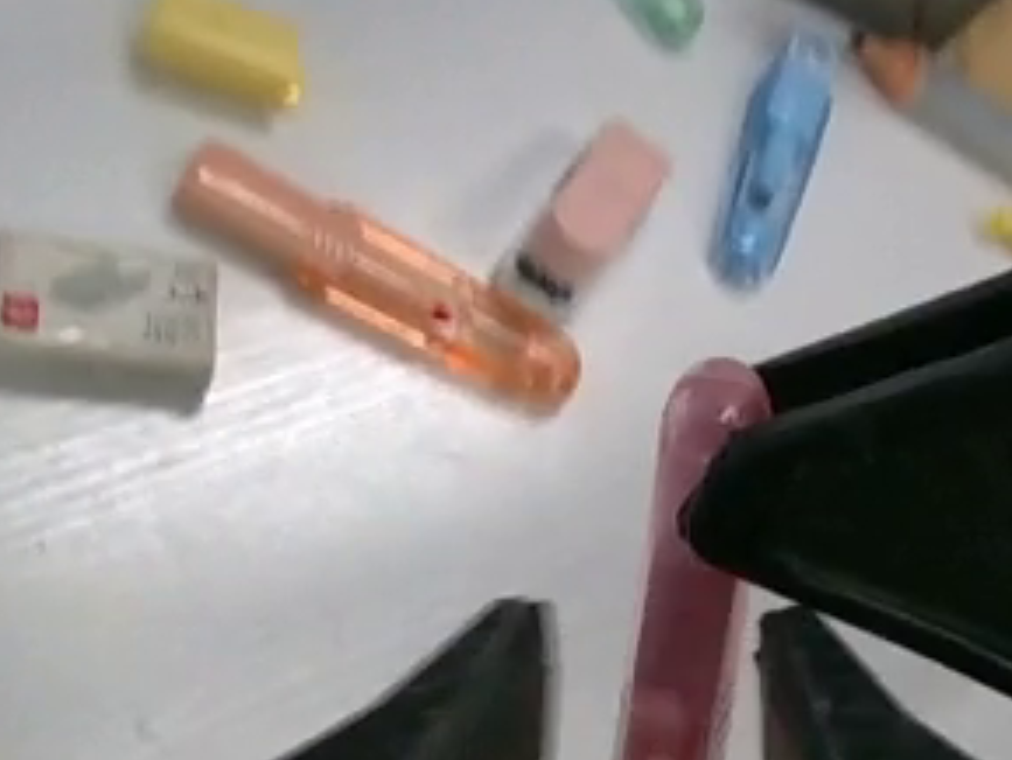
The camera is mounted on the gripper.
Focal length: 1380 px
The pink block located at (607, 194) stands 4 cm high.
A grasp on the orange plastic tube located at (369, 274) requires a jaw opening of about 3 cm.
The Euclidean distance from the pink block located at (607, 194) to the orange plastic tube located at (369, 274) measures 7 cm.
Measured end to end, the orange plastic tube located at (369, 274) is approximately 12 cm.
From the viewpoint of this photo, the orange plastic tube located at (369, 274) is 37 cm away.
